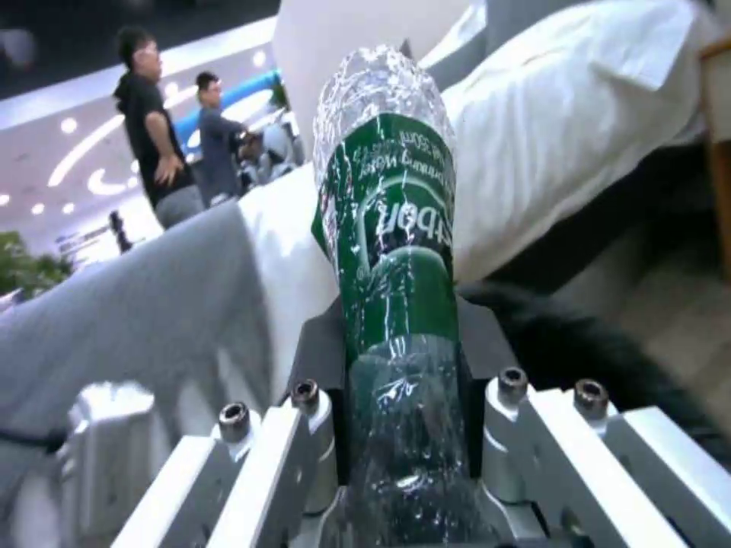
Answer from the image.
- Please report the distance between the lens and the spot at pixel x=633, y=68.
- 28.3 inches
- Hey, which is nearer the camera, the spot at pixel x=716, y=323 or the spot at pixel x=632, y=317?
- the spot at pixel x=716, y=323
- Farther one, the spot at pixel x=654, y=347 or the spot at pixel x=379, y=24?
- the spot at pixel x=379, y=24
- How much distance separates the camera from the spot at pixel x=592, y=247?
- 33.5 inches
- Camera distance of the spot at pixel x=243, y=272?
- 19.7 inches
- How far are the spot at pixel x=243, y=272 and the spot at pixel x=632, y=317 from each other?
- 38.5 inches
